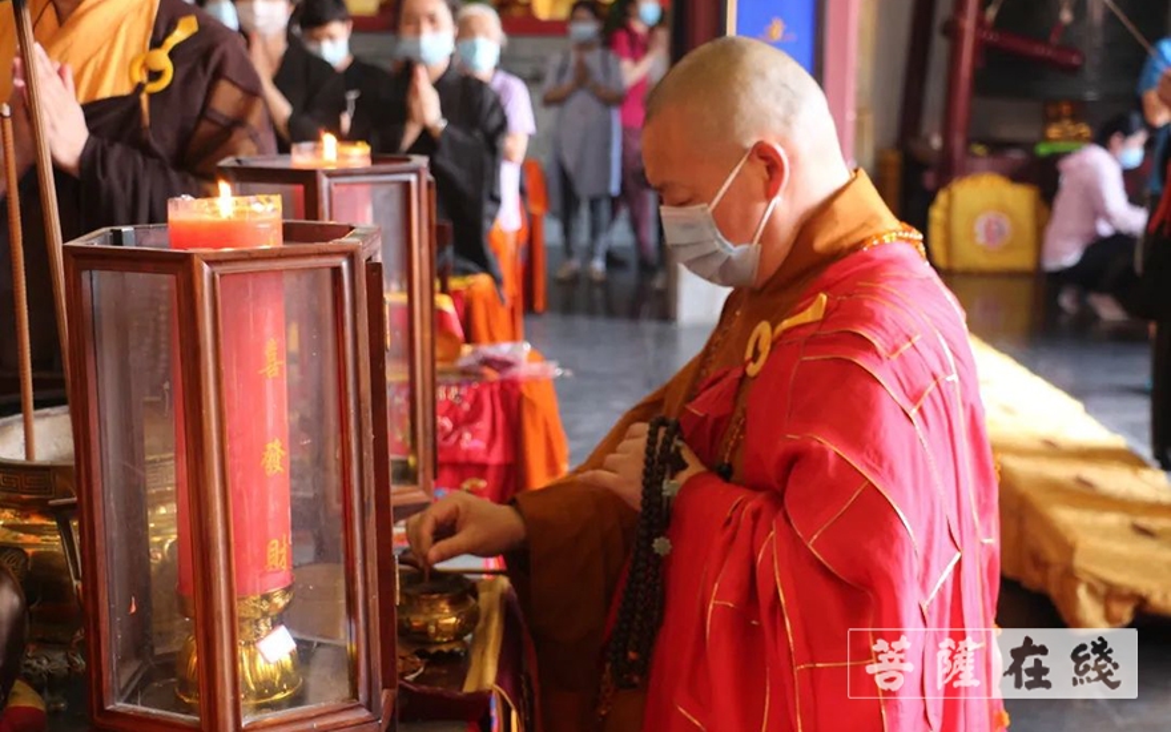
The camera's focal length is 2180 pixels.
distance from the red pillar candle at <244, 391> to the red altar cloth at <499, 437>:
1.80 m
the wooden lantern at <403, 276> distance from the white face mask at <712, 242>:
0.34 m
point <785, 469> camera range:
2.20 m
